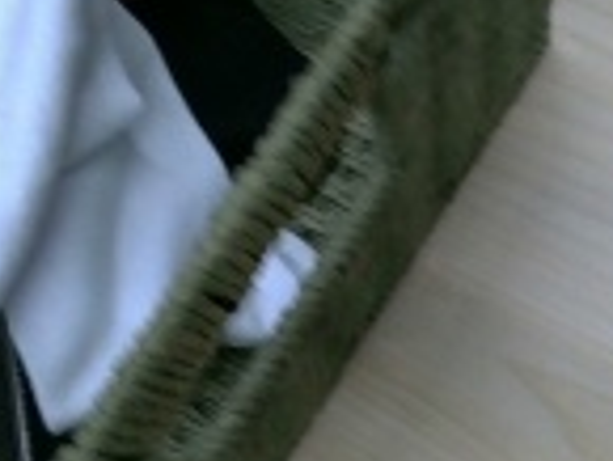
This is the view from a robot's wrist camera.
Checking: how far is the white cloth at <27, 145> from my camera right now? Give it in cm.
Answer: About 23.0 cm.
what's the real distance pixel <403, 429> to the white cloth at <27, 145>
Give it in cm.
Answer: About 12.4 cm.
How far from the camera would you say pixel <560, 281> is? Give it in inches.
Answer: About 10.2 in.
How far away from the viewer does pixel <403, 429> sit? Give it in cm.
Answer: About 25.4 cm.
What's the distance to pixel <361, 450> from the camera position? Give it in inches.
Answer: About 10.0 in.
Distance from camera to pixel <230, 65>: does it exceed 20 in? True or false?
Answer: False.
